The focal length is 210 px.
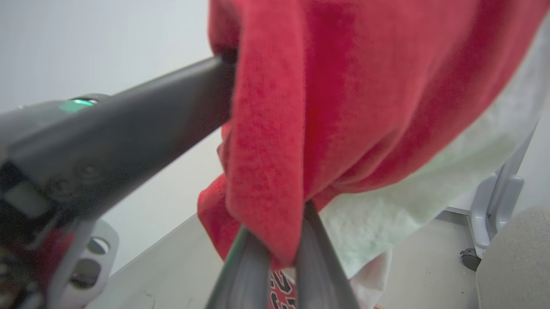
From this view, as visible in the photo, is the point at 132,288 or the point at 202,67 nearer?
the point at 202,67

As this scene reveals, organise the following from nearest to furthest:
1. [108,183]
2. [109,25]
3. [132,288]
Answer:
[108,183], [109,25], [132,288]

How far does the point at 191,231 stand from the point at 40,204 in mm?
909

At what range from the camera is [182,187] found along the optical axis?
2.546ft

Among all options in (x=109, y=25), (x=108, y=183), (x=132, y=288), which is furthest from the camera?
(x=132, y=288)

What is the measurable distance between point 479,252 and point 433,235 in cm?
14.6

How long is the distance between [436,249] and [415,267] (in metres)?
0.112

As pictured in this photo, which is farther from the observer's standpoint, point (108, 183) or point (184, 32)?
point (184, 32)

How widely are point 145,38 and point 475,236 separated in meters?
1.166

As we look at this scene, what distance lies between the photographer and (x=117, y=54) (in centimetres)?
57.7

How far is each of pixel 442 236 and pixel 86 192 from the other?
93.8cm

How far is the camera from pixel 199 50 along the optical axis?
780mm

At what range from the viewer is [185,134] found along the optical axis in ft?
0.206

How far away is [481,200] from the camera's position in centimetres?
64.6

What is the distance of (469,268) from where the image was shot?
0.582 m

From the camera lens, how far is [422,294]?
541 mm

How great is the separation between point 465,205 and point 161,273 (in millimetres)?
1052

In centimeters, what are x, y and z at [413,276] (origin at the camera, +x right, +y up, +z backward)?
(39.8, -35.1, -58.8)

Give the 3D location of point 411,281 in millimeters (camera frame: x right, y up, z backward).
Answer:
(387, -358, -576)

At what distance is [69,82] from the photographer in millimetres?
506

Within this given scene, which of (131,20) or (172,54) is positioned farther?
(172,54)

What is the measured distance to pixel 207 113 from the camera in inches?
2.54

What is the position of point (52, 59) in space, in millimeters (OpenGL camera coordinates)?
(-527, 226, -470)
